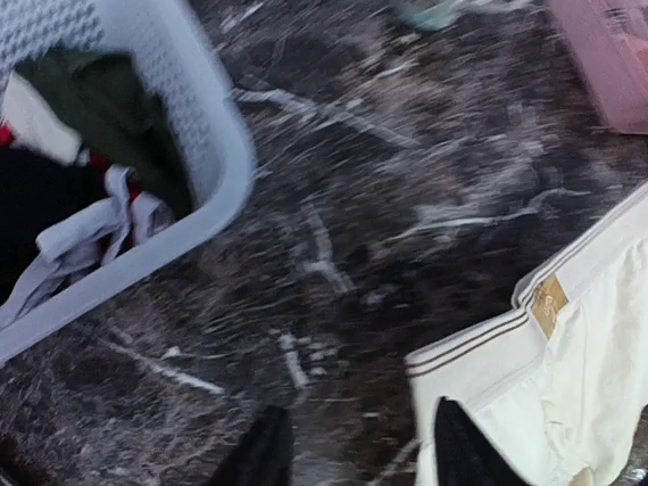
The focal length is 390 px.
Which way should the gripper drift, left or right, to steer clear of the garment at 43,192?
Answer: right
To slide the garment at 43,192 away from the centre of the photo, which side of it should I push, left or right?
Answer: right
